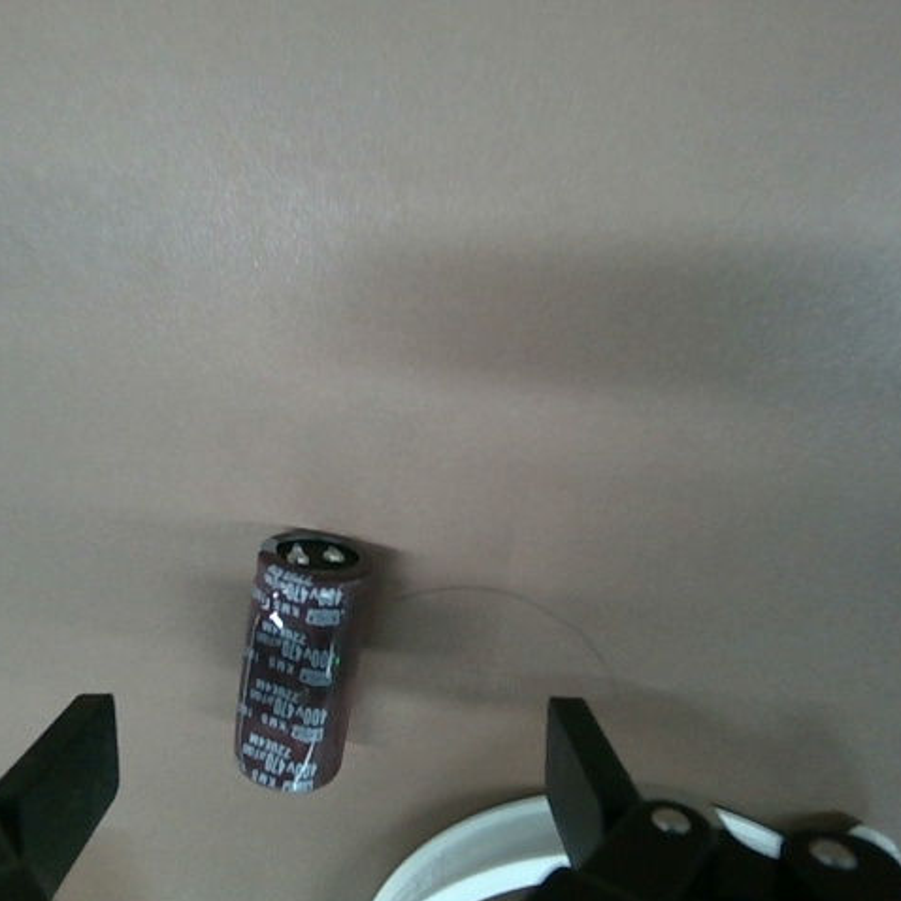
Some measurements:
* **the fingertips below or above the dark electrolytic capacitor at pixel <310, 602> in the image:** below
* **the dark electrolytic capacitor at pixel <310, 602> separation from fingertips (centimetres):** 3
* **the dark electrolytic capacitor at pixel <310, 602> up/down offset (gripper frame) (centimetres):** up by 3
